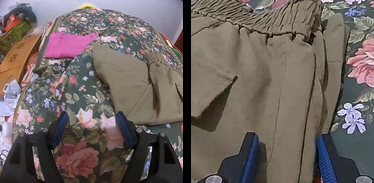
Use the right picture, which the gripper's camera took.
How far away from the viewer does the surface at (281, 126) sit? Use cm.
Around 13.1 cm.

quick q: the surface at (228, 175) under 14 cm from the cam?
Yes.

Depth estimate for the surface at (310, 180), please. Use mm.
Around 111 mm.

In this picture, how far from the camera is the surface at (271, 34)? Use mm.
Around 187 mm.

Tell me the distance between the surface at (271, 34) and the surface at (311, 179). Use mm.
Around 126 mm.

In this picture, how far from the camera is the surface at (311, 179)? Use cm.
Around 11.2 cm.

